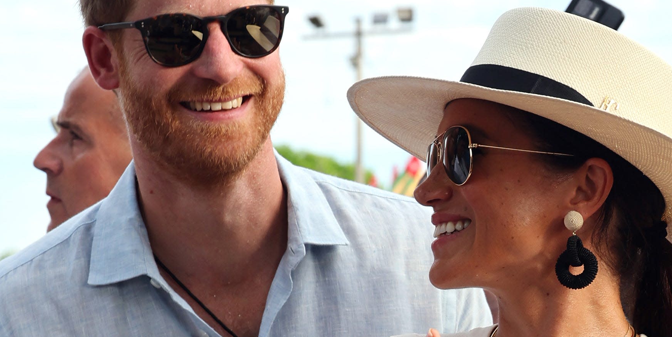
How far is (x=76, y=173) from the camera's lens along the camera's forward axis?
206 inches

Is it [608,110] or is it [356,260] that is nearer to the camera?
[608,110]

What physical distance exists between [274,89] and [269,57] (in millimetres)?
115

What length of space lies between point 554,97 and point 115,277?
1591mm

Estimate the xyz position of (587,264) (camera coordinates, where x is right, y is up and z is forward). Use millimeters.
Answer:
(687, -264, 2562)

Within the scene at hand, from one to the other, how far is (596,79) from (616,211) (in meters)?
0.42

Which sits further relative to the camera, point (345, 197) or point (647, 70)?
point (345, 197)

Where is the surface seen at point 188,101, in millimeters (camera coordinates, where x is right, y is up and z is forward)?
(-498, 227, 3189)

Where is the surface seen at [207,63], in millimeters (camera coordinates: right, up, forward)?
(-431, 351, 3162)

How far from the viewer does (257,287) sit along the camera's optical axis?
11.0ft

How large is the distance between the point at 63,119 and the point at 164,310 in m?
2.45

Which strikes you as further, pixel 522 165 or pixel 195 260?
pixel 195 260

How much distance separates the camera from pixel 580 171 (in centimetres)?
264

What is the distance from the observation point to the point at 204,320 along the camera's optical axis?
325 centimetres

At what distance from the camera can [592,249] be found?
271cm

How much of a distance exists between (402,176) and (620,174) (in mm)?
11866

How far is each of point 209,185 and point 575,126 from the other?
4.20 feet

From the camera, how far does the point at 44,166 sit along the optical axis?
5.36 meters

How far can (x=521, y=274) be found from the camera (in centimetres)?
264

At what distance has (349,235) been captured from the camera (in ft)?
11.5

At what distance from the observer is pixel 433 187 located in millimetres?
2723
